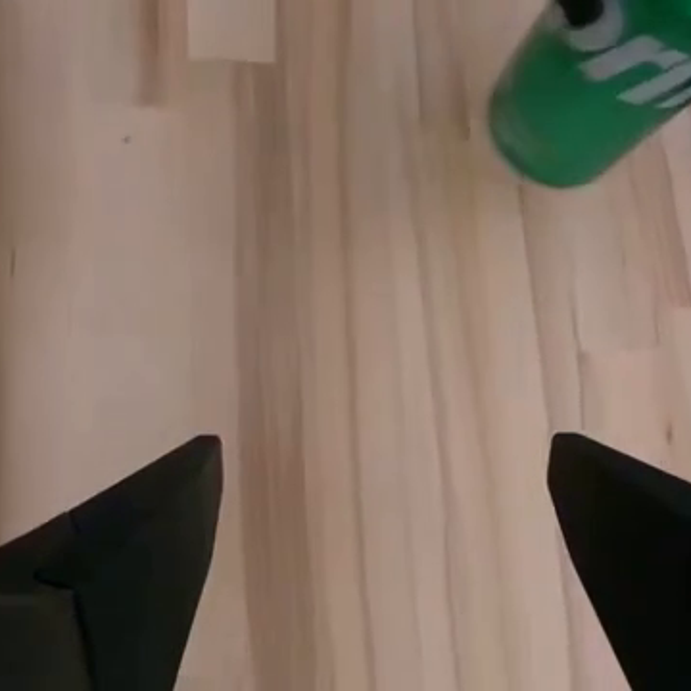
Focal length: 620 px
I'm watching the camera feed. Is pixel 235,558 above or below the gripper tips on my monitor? In the camera image, pixel 235,558 is below the gripper tips.
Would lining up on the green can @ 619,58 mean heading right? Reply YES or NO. YES
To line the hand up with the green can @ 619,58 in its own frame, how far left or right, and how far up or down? Move 0.080 m right and 0.073 m up.
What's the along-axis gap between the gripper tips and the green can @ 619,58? About 0.122 m, forward only.
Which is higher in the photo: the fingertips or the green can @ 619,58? The green can @ 619,58 is higher in the photo.
